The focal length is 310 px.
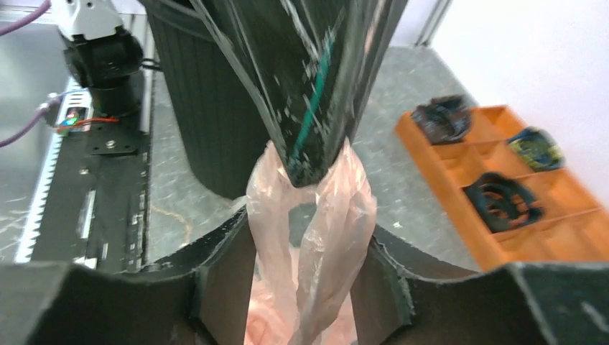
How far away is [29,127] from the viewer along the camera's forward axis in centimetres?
44.8

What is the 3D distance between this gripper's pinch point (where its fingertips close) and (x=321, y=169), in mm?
64

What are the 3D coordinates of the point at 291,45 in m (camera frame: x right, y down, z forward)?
(-0.003, -0.033, 0.079)

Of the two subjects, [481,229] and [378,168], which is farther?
[378,168]

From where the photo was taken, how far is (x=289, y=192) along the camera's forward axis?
0.331ft

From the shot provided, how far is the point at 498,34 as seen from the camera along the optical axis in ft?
2.279

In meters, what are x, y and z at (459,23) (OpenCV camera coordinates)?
(0.403, -0.388, 0.795)

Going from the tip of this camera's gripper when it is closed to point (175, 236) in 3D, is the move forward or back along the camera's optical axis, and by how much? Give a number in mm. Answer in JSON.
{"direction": "forward", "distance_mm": 247}

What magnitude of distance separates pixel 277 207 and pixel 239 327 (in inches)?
1.65

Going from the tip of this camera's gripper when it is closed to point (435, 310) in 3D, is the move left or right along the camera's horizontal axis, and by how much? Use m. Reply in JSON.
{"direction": "right", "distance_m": 0.023}

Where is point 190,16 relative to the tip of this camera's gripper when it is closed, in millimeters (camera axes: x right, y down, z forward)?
(-79, -129, 71)

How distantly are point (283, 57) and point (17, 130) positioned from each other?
548mm

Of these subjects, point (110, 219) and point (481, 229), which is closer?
point (110, 219)

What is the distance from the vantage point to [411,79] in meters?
0.733

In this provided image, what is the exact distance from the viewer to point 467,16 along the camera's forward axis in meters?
0.768

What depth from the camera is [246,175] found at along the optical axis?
0.395m

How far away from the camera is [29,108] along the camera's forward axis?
18.68 inches

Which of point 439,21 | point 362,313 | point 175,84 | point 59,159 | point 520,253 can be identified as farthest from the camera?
point 439,21

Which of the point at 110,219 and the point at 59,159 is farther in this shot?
the point at 59,159

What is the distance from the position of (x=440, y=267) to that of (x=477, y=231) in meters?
0.442

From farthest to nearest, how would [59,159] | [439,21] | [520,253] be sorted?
[439,21], [520,253], [59,159]

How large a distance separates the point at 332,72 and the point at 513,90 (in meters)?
0.761

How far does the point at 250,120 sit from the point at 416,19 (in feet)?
2.500

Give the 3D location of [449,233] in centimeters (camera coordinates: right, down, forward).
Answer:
(22.9, 9.3, 48.1)

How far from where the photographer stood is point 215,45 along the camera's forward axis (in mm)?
237

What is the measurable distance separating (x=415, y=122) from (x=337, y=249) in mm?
512

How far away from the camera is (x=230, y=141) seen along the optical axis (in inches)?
13.26
